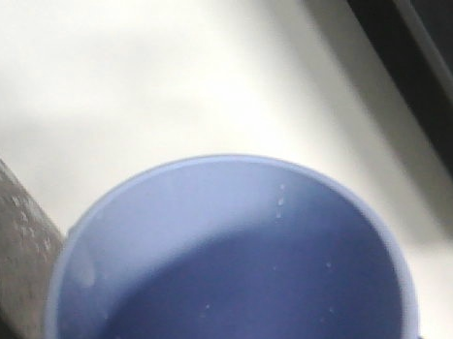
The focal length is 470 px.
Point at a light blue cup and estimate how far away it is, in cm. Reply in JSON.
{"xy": [232, 322], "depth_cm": 15.4}
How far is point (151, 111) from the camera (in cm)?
36.0
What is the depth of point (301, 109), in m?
0.333
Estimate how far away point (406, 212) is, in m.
0.347
